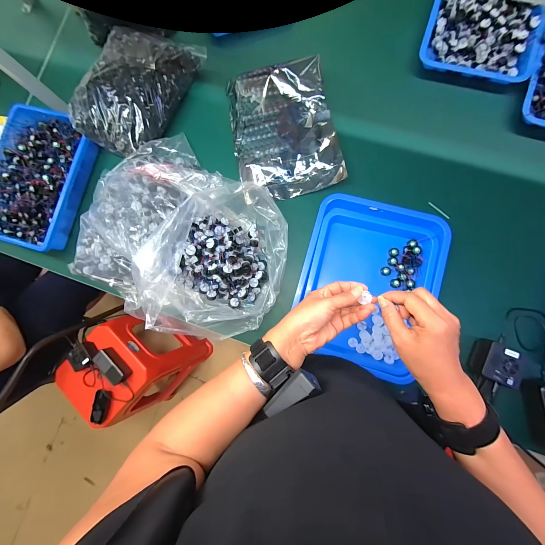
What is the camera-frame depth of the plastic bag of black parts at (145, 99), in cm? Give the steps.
Opposite edges: (164, 37), (102, 147)
True span across the view: about 33.3 cm
Span in the image = sqrt((164 - 102)^2 + (147 - 37)^2) = 126 px
Focal length: about 240 px
Distance = focal length * true span / span in the image = 240 * 33.3 / 126 = 63.4 cm
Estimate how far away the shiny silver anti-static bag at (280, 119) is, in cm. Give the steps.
Opposite edges: (267, 66), (299, 195)
True span across the view: about 33.5 cm
Span in the image = sqrt((299 - 267)^2 + (195 - 66)^2) = 133 px
Distance = focal length * true span / span in the image = 240 * 33.5 / 133 = 60.5 cm
